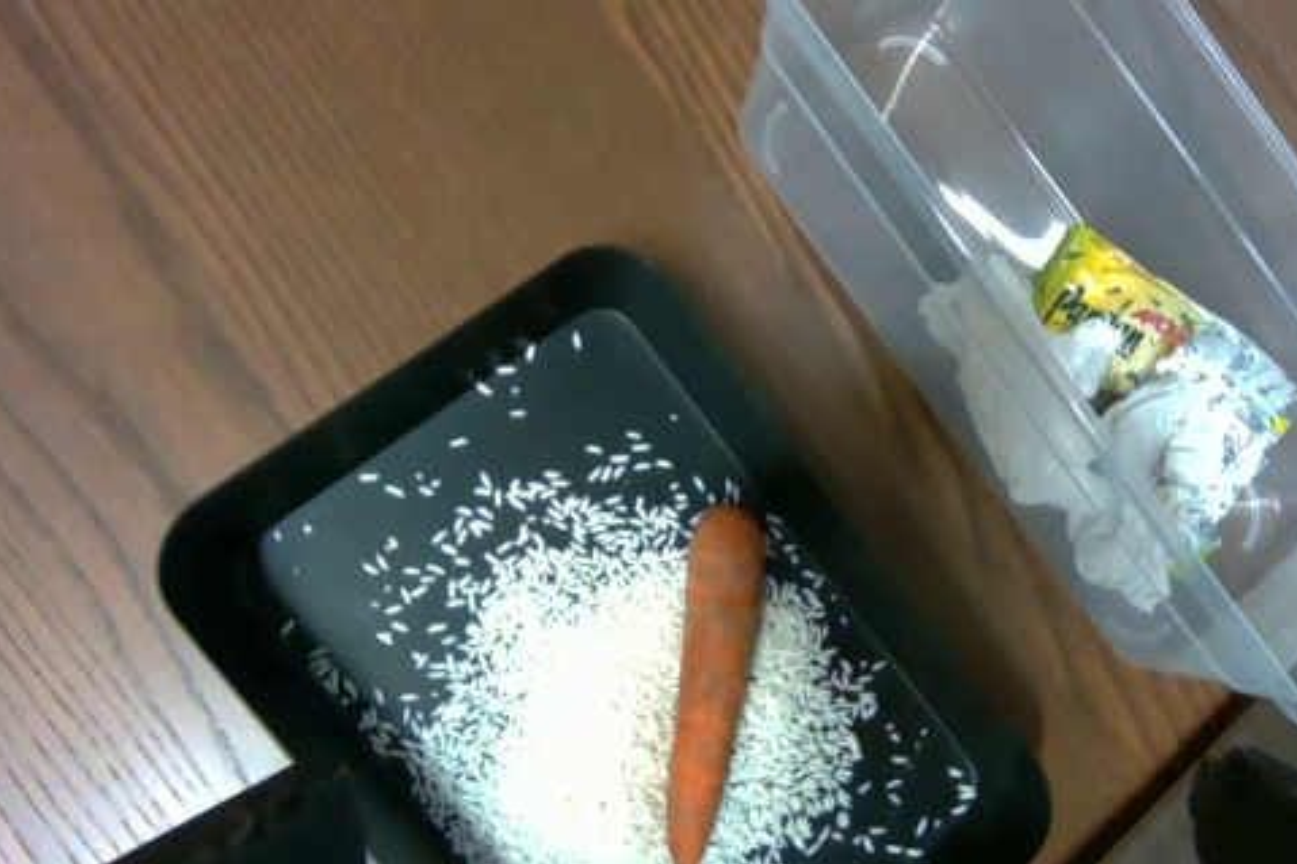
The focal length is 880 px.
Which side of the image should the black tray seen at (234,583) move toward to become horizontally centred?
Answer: right
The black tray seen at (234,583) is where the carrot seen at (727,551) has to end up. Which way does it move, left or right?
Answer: left
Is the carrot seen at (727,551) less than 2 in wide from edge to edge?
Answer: yes
